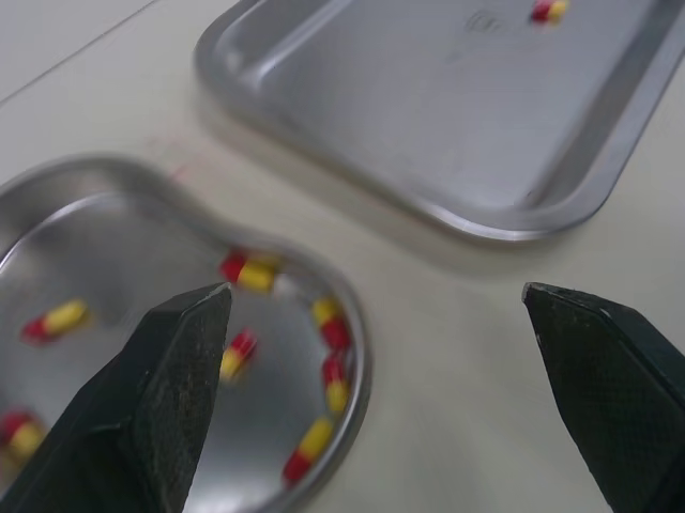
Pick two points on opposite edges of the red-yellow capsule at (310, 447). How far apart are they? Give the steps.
Actual span ≈ 2.3 cm
Opposite edges: (288, 481), (329, 420)
Span in the image = sqrt((329 - 288)^2 + (481 - 420)^2) = 73 px
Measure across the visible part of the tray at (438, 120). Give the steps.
Actual span ≈ 18.8 cm
Opposite edges: (248, 120), (648, 120)
Span in the image = 648 - 248 = 400 px
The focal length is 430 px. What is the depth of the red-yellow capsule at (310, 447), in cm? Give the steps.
Depth = focal length * actual span / span in the image = 430 * 2.3 / 73 = 13.5 cm
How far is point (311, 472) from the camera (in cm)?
13.6
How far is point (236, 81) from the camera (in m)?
0.234
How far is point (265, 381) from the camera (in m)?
0.149
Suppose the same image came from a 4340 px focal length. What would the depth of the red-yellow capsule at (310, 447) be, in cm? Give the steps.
Depth = focal length * actual span / span in the image = 4340 * 2.3 / 73 = 136.7 cm
